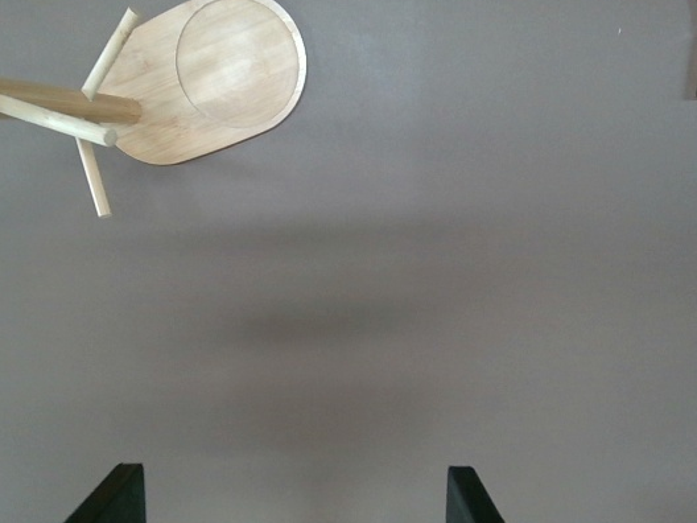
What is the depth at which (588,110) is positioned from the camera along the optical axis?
537mm

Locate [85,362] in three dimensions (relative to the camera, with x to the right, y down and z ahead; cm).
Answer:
(-30.9, 11.9, 58.4)

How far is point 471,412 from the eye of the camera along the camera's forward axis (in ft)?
2.04

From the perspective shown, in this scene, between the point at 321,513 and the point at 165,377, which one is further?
the point at 321,513

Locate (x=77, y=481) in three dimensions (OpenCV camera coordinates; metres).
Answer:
(-0.345, 0.279, 0.624)

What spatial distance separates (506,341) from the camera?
1.964 feet

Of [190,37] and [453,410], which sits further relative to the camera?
[453,410]

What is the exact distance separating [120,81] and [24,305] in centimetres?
27.6

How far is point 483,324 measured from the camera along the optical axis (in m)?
0.59

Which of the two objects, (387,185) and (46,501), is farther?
(46,501)

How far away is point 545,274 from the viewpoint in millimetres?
580

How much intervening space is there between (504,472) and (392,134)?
1.450 ft

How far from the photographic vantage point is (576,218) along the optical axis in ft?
1.85

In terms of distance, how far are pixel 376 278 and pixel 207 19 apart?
1.020ft

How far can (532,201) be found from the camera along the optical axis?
0.56 metres

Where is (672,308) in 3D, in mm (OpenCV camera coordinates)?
(374, 54, 597)

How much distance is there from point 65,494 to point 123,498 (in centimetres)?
62.9

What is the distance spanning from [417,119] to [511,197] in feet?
0.43

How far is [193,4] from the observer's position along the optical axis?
0.49 m

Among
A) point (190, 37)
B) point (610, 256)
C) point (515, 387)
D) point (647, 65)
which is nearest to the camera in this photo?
point (190, 37)

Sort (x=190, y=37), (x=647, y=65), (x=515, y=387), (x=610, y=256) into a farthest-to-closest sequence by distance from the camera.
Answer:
(x=515, y=387), (x=610, y=256), (x=647, y=65), (x=190, y=37)

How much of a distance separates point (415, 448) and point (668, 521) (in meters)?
0.36

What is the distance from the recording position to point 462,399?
616mm
